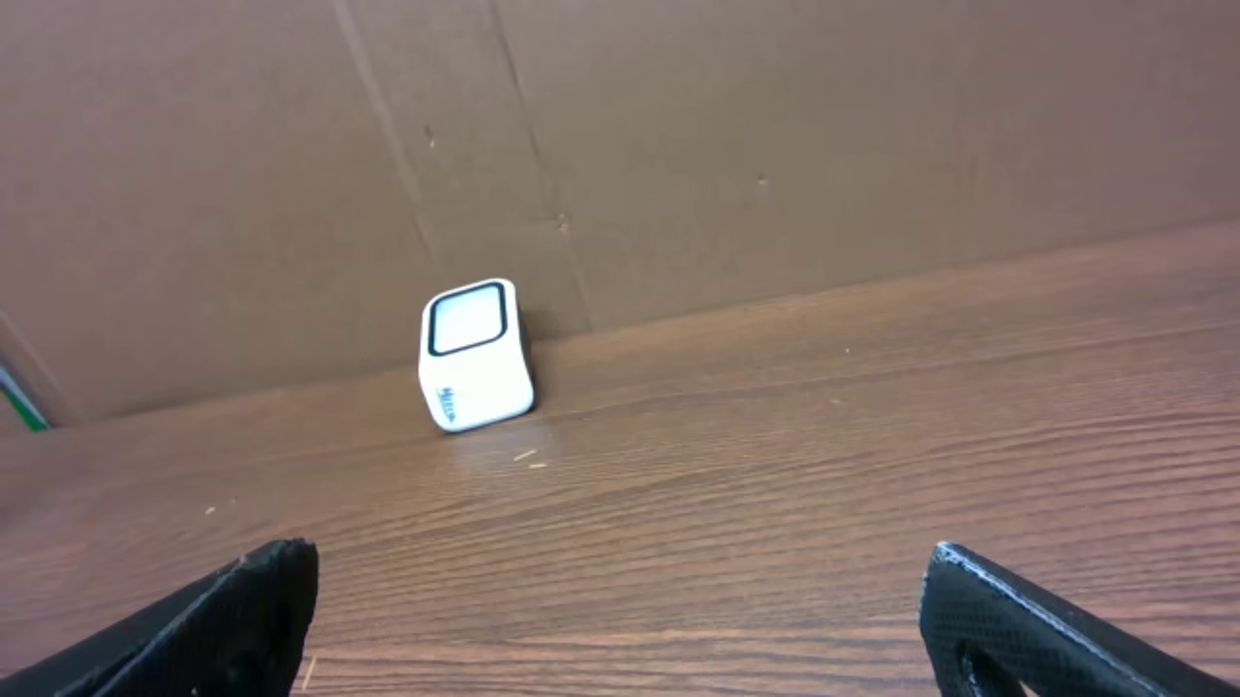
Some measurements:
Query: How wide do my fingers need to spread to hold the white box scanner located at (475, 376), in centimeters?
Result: I'd estimate 9.5 cm.
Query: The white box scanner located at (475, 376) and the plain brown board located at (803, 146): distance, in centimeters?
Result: Around 35.1 cm.
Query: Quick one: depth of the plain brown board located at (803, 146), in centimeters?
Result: Around 55.7 cm.
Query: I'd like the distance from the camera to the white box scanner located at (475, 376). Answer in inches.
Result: 20.8 in from the camera.
